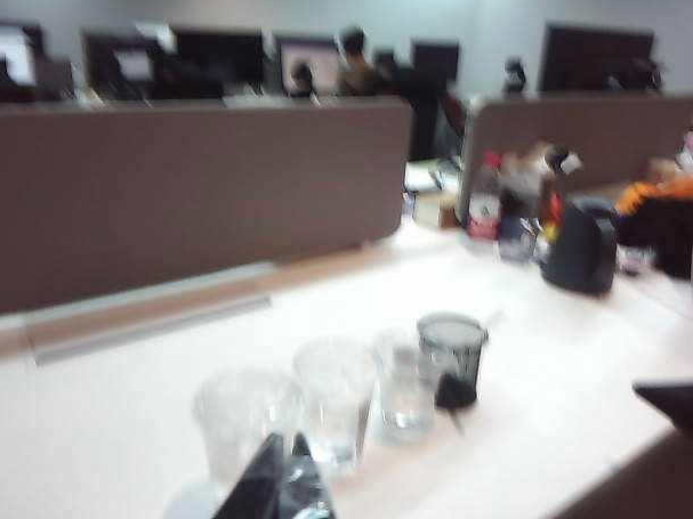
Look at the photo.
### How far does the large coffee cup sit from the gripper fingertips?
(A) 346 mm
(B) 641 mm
(A) 346 mm

